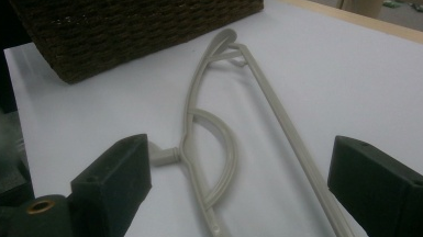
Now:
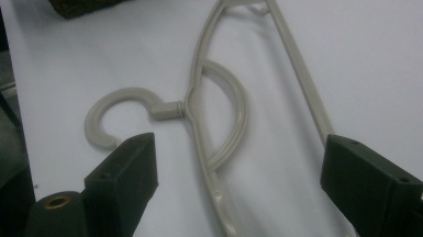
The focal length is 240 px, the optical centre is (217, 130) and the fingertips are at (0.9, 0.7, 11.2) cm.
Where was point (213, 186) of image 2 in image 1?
[211, 221]
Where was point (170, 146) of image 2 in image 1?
[170, 189]
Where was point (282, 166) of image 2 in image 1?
[273, 198]
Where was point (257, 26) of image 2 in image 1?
[238, 76]
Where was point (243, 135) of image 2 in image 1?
[234, 172]
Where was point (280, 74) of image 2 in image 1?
[262, 115]
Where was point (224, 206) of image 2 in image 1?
out of view
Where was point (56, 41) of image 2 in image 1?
[61, 102]
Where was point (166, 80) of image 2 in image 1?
[162, 130]
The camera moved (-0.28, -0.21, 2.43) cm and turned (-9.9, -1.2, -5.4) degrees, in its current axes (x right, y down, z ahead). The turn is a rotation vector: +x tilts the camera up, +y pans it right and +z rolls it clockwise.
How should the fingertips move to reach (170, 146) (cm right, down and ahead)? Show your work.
Match in image 1: (170, 189)
Lens distortion: small
With the camera's turn undone = (170, 189) rotated by (9.9, 1.2, 5.4) degrees = (173, 142)
Disparity in y = 142 - 146 = -4 px, too small to triangulate
Depth: about 18.7 cm
Right of the camera = (x - centre x) * depth / focal length = (170 - 217) * 18.7 / 240 = -3.7 cm
Down from the camera = (y - centre y) * depth / focal length = (146 - 130) * 18.7 / 240 = 1.2 cm
From the fingertips = (right, down, depth) - fingertips = (-3.7, 1.2, 18.7) - (0.9, 0.7, 11.2) = (-4.6, 0.5, 7.5) cm
Would the fingertips close on that exact spot? no
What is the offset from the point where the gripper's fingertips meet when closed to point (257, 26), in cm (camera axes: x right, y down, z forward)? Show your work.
Match in image 1: (238, 76)
Lens distortion: small
With the camera's turn undone = (238, 76) rotated by (9.9, 1.2, 5.4) degrees = (252, 33)
Disparity in y = 33 - 26 = 7 px, too small to triangulate
Depth: about 27.3 cm
Right of the camera = (x - centre x) * depth / focal length = (257 - 217) * 27.3 / 240 = 4.5 cm
Down from the camera = (y - centre y) * depth / focal length = (26 - 130) * 27.3 / 240 = -11.8 cm
From the fingertips = (right, down, depth) - fingertips = (4.5, -11.8, 27.3) - (0.9, 0.7, 11.2) = (3.6, -12.5, 16.1) cm
Would the fingertips close on that exact spot? no
